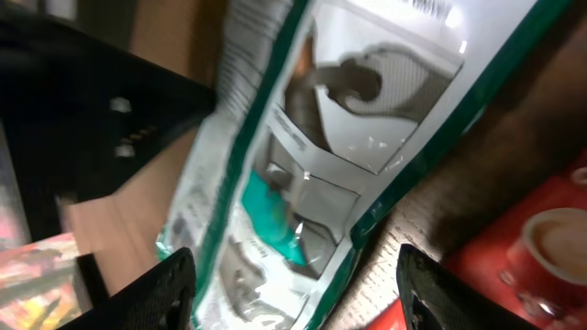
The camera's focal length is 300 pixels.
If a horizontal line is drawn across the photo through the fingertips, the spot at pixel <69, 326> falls below it.
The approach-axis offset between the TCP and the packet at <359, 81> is 0.016 metres.
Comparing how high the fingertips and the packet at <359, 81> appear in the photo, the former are lower.
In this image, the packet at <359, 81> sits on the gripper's right.
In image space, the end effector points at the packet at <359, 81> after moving up.
